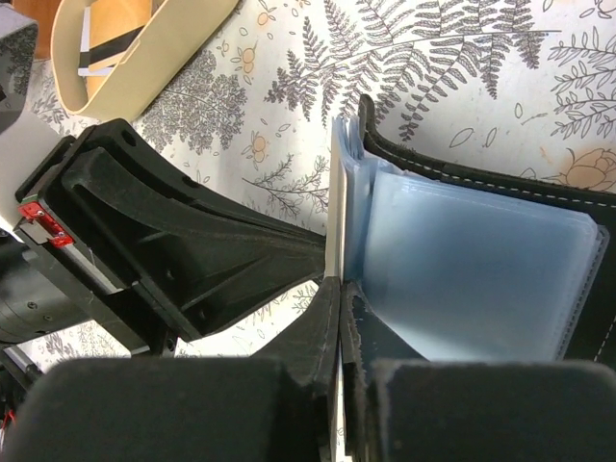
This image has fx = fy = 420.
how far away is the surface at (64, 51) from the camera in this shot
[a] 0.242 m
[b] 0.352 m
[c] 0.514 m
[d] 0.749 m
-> b
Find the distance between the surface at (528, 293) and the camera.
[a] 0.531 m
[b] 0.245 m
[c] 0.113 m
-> c
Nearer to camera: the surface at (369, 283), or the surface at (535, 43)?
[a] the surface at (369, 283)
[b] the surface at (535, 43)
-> a
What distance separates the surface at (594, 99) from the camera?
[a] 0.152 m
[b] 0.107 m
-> a
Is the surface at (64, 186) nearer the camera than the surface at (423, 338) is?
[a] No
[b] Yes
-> a
